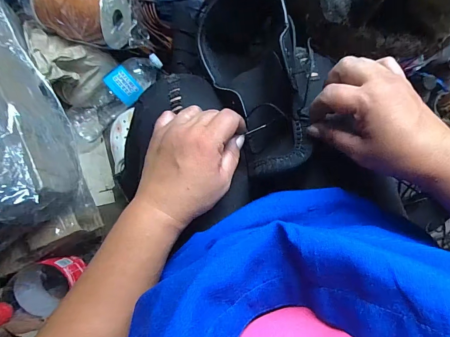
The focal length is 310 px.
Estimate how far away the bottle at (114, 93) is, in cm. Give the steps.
Endpoints: (75, 133), (154, 55)
True size ≈ 25.4 cm
Size in the image = √((154 − 75)² + (133 − 55)²) = 111 px
Distance from the camera = focal length × true size ÷ size in the image = 310 × 25.4 ÷ 111 = 70.9 cm
